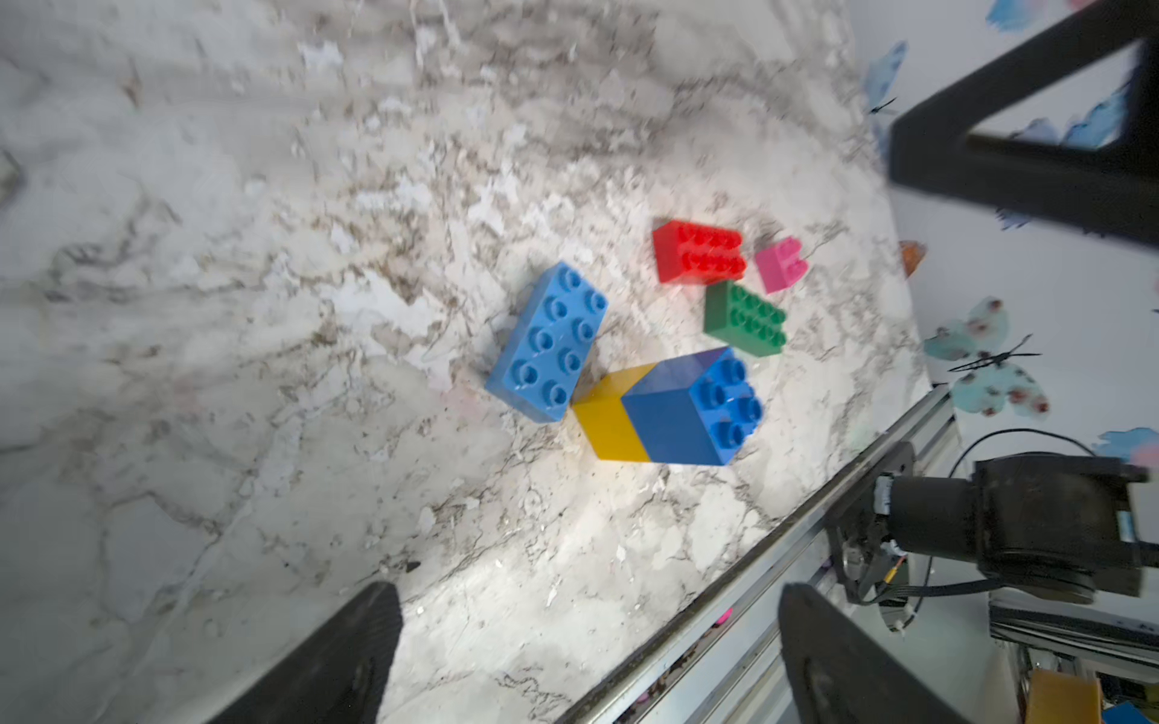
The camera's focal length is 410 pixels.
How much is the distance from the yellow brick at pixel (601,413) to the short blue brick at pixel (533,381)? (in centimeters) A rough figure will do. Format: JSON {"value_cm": 4}
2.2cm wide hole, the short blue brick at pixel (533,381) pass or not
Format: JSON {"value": false}
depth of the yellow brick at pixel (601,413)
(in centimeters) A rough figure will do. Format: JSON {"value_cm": 19}
